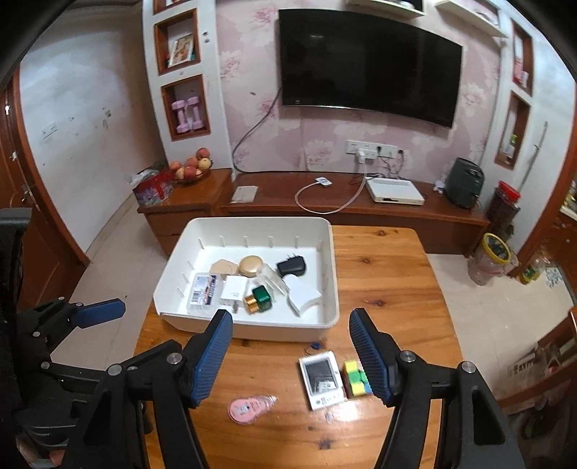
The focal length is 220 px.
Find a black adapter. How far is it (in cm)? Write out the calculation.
Location: (291, 267)
Endpoints: (276, 267), (306, 265)
Span in the image = √((306 − 276)² + (267 − 265)²) = 30 px
True span ≈ 5.9 cm
Depth = focal length × true span / span in the image = 220 × 5.9 / 30 = 43.3 cm
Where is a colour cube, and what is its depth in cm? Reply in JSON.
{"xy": [355, 378], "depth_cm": 26.6}
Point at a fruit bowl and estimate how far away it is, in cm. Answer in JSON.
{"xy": [190, 169], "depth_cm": 104.3}
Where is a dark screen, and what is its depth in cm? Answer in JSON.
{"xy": [322, 380], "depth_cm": 29.4}
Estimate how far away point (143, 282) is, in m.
1.25
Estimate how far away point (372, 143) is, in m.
1.19
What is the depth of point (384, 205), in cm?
111.4
